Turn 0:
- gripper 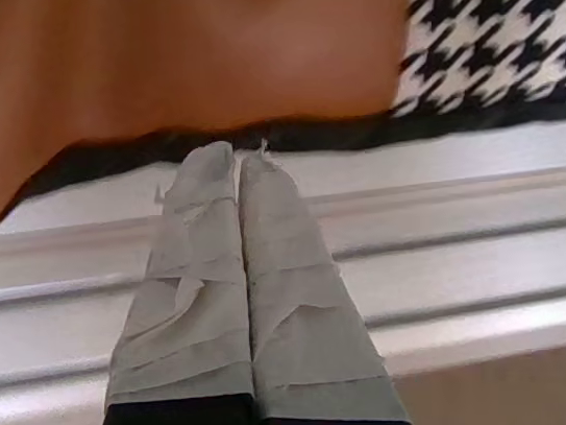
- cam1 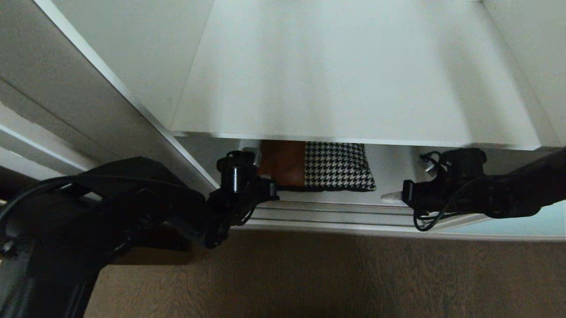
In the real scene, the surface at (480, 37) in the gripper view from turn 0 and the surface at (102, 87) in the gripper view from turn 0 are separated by 15.9 cm, point to point.
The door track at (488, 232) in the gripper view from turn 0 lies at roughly 44.1 cm from the camera.
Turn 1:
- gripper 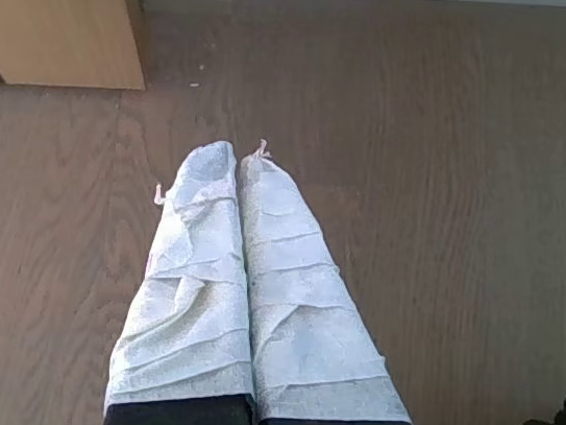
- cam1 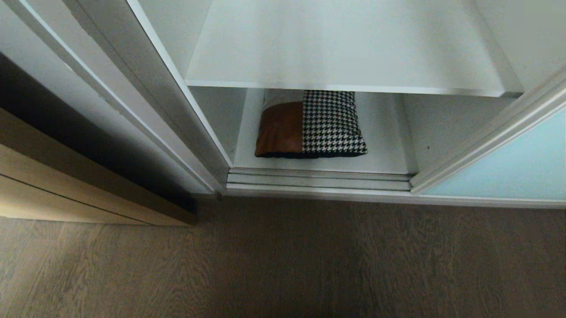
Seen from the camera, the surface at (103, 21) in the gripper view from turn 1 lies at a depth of 56.4 cm.
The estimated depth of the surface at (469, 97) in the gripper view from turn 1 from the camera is 77.9 cm.
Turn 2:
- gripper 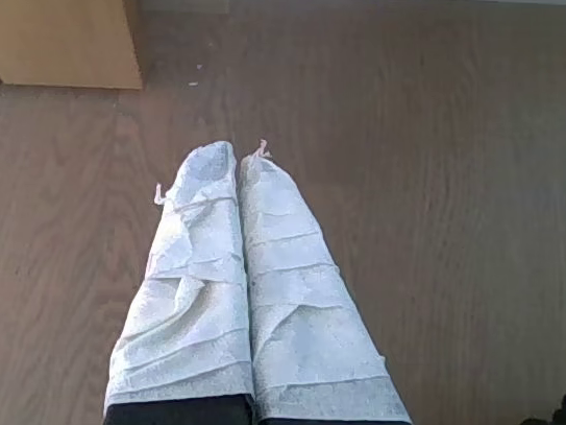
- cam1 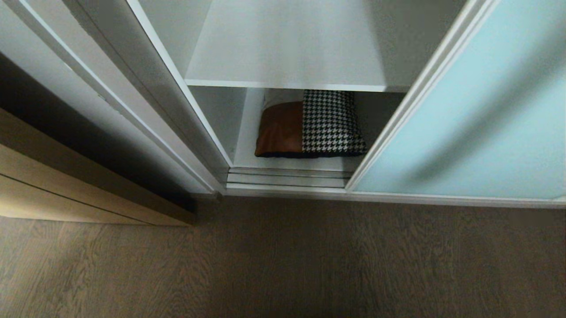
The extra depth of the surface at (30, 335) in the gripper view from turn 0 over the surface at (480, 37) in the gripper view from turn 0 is 4.5 cm.
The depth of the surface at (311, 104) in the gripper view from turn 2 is 75.4 cm.
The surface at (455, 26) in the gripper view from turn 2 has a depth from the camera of 79.4 cm.
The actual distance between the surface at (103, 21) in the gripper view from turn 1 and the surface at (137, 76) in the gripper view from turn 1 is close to 12.4 cm.
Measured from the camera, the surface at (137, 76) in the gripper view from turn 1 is 68.6 cm away.
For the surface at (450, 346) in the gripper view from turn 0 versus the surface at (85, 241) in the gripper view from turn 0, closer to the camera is the surface at (85, 241) in the gripper view from turn 0.
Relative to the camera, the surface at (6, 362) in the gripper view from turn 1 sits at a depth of 65.8 cm.
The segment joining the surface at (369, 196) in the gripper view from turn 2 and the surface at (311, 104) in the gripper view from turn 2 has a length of 11.7 cm.
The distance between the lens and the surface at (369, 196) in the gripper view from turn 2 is 74.1 cm.
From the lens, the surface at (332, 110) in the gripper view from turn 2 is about 75.6 cm away.
